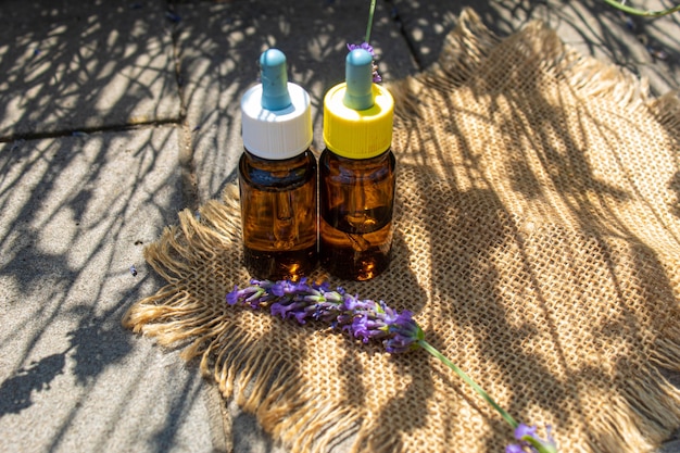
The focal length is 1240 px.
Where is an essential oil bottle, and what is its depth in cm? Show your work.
Position in the image: (277, 175)
Endpoints: (273, 49), (281, 277)
Size in the image = sqrt((281 - 273)**2 + (277 - 49)**2) = 228 px
Actual size ~ 7.8 cm
Distance from the camera = focal length * actual size / size in the image = 1240 * 7.8 / 228 = 42.4 cm
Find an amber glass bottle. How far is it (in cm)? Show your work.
Position in the image: (356, 175)
Endpoints: (354, 279), (359, 49)
Size in the image = sqrt((359 - 354)**2 + (279 - 49)**2) = 230 px
Actual size ~ 7.9 cm
Distance from the camera = focal length * actual size / size in the image = 1240 * 7.9 / 230 = 42.6 cm
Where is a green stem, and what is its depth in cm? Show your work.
Position in the image: (468, 381)
Endpoints: (418, 340), (518, 425)
Size in the image = sqrt((518 - 418)**2 + (425 - 340)**2) = 131 px
Actual size ~ 4.3 cm
Distance from the camera = focal length * actual size / size in the image = 1240 * 4.3 / 131 = 40.7 cm
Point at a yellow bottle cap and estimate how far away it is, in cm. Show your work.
Position in the image: (359, 112)
Endpoints: (357, 158), (359, 49)
Size in the image = sqrt((359 - 357)**2 + (158 - 49)**2) = 109 px
Actual size ~ 3.5 cm
Distance from the camera = focal length * actual size / size in the image = 1240 * 3.5 / 109 = 39.8 cm
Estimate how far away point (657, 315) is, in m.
0.445
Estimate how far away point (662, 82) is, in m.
0.570
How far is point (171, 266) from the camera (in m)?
0.465
